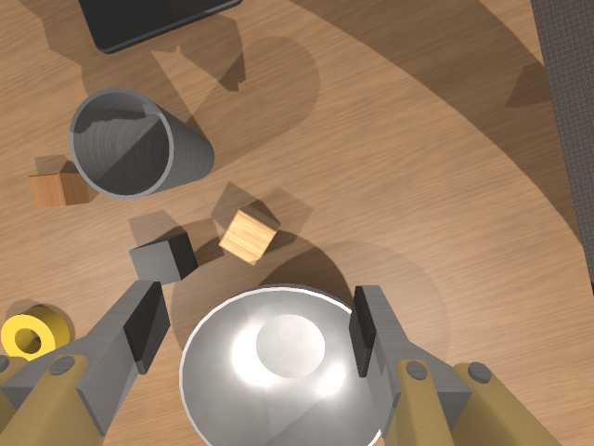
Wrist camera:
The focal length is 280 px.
Compared with the jaws, the roll of tape at pixel (x=24, y=338) is off to the left.
The gap between the jaw tips and the bowl at pixel (x=277, y=372) is about 265 mm.
The axial distance from the jaws to the block at pixel (x=58, y=190) is 185 mm.
The along-axis distance from the fingertips to the cup at pixel (x=135, y=146) works out to 173 mm.
With respect to the fingers, the cup at pixel (x=135, y=146) is located on the left.
